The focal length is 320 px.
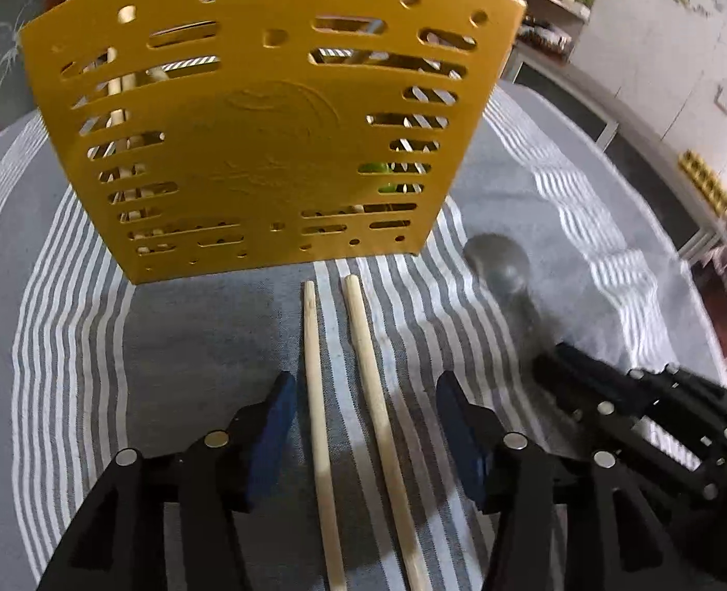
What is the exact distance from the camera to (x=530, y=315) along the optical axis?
0.466 feet

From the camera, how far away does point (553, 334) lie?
0.14 m

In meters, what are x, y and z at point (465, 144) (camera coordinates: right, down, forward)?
(0.036, -0.054, 0.101)

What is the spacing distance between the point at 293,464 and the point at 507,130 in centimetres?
29.8

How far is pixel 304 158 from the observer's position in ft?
0.31

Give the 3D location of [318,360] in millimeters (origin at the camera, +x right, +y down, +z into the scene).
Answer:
(-17, 24, 115)

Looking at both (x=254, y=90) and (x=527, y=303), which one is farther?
(x=527, y=303)

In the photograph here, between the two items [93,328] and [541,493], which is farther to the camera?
[93,328]

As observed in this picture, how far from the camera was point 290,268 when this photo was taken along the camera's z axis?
13.5 cm

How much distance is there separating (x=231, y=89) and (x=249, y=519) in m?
0.13

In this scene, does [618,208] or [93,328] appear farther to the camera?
[618,208]

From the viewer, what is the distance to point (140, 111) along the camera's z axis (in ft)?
0.20

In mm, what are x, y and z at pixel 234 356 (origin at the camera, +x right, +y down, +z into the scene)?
(-48, 23, 112)

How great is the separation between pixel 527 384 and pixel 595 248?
5.13 inches

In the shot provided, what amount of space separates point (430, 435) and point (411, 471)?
0.050 ft

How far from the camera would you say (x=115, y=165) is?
0.07 metres

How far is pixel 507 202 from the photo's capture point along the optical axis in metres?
0.18

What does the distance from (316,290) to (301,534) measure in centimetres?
9.5

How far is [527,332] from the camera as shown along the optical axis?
0.14 m

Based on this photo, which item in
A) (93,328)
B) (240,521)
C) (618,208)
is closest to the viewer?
(240,521)

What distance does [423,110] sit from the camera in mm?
87

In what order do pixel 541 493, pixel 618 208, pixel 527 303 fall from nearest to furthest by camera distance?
pixel 541 493
pixel 527 303
pixel 618 208

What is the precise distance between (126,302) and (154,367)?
3.6 centimetres
